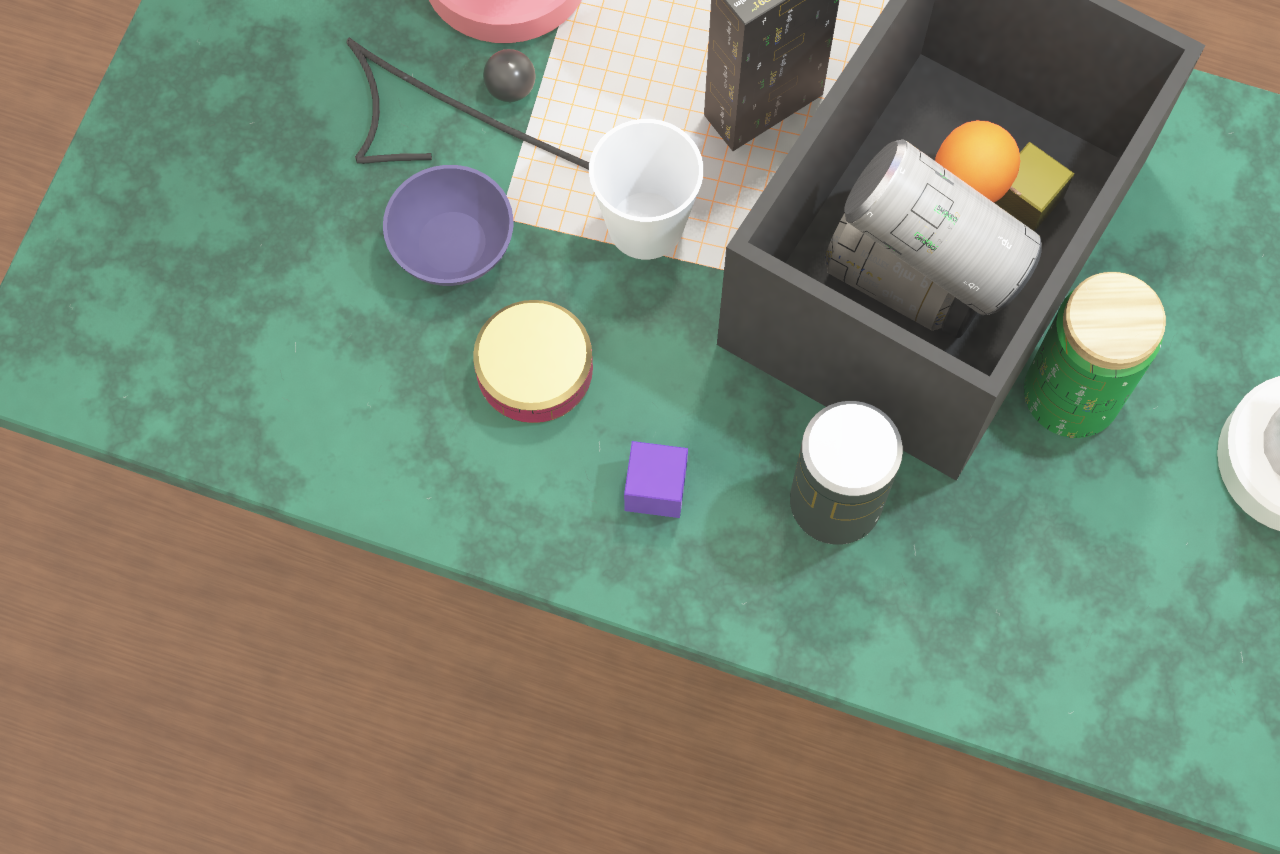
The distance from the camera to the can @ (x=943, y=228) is 131 cm.
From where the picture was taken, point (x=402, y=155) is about 151 cm away.
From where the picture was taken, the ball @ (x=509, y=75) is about 150 cm away.
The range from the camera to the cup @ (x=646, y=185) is 149 cm.
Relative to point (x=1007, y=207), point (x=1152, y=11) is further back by 94 cm.
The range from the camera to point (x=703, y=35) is 155 cm.
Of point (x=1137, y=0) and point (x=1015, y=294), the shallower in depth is point (x=1015, y=294).
